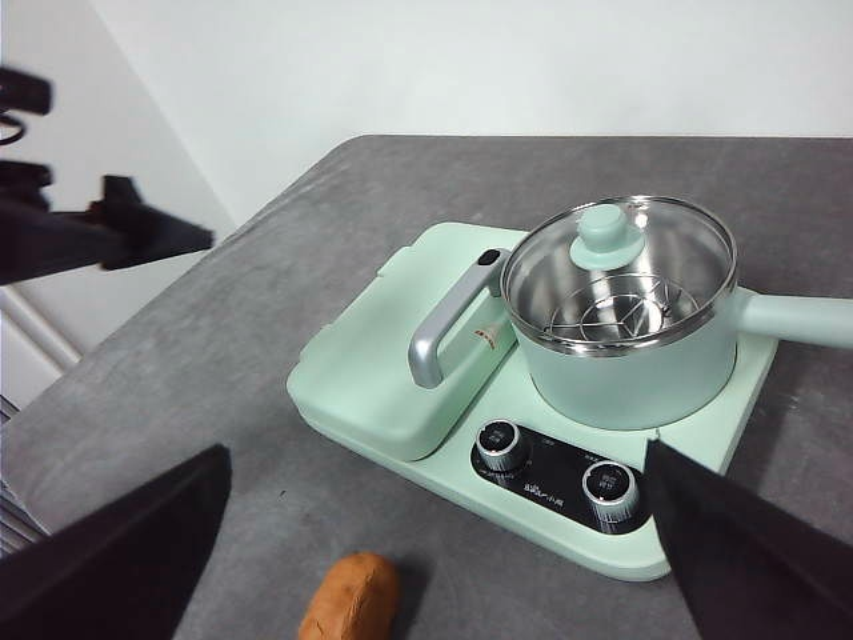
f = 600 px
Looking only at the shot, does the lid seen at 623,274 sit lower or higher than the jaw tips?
higher

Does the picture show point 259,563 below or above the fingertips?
below

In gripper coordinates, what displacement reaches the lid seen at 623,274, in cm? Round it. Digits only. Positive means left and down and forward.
-13, 5, 30

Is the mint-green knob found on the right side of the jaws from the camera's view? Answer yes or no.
yes

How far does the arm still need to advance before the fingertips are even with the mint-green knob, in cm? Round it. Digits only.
28

